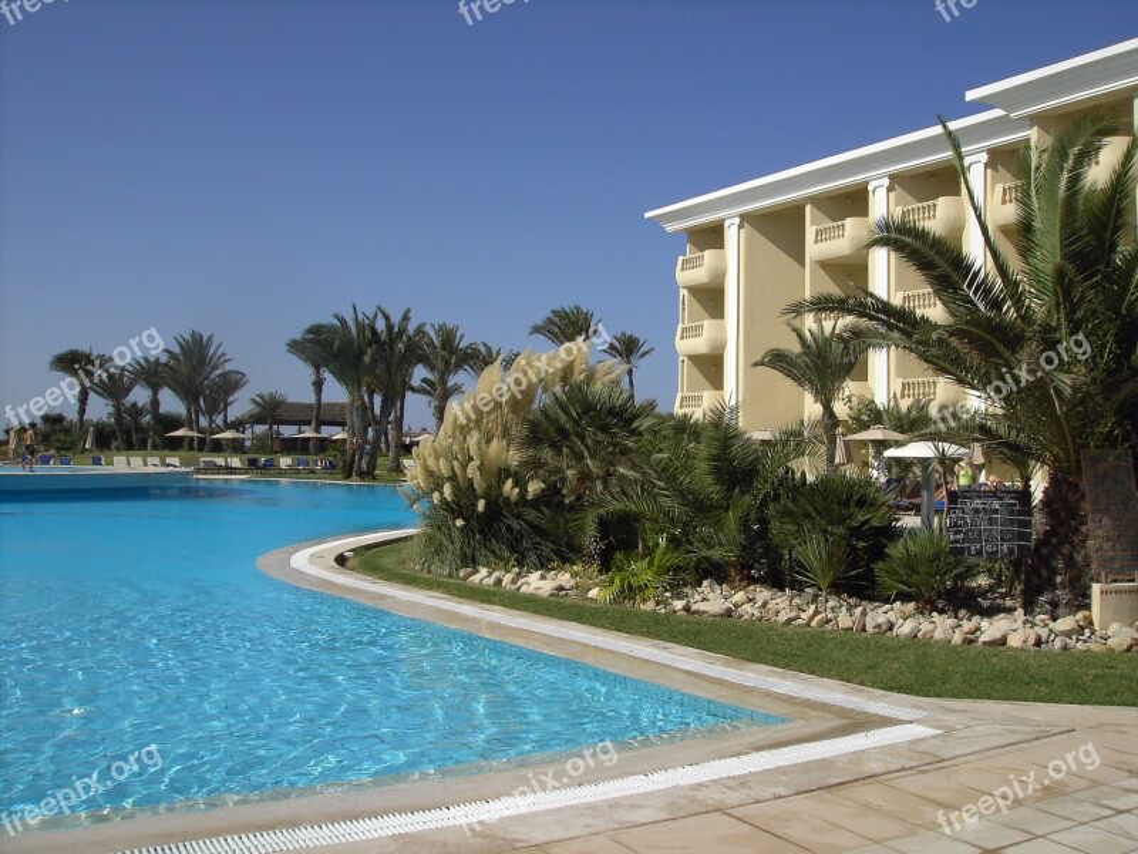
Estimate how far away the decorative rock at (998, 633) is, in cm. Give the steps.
Edge pixels: (977, 642), (1012, 619)
True span ≈ 37.9 cm
Span in the image = √((1012 - 977)² + (642 - 619)²) = 42 px
Focal length ≈ 1050 px
Depth = focal length × true span / span in the image = 1050 × 37.9 / 42 = 947.5 cm
